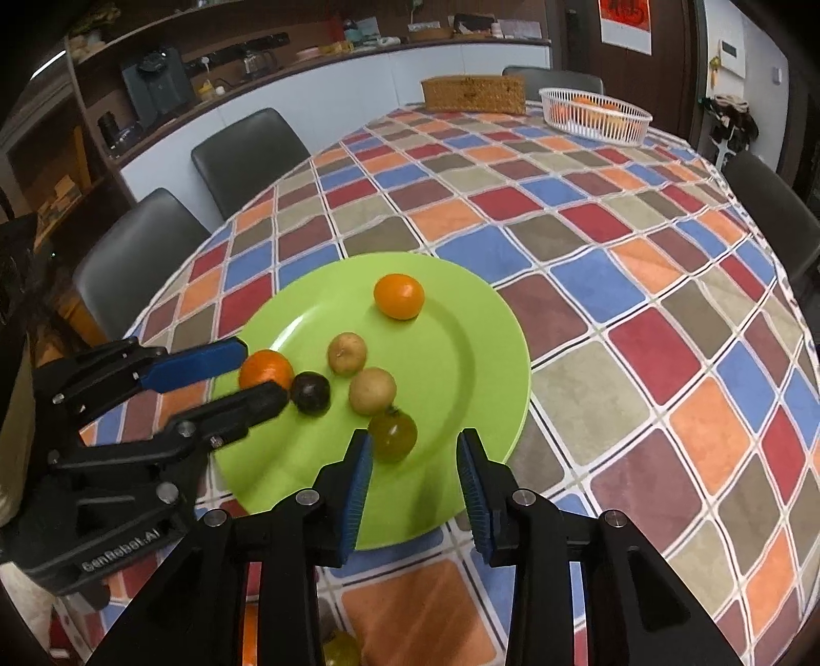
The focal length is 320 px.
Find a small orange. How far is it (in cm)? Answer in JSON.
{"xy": [399, 295], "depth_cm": 21.2}
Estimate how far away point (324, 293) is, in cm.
24.8
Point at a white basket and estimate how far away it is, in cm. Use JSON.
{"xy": [594, 121], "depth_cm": 43.3}
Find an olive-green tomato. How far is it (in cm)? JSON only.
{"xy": [393, 435], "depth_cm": 15.4}
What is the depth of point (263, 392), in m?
0.12
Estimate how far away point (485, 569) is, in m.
0.13
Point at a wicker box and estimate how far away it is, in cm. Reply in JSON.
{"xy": [473, 94], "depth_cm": 55.9}
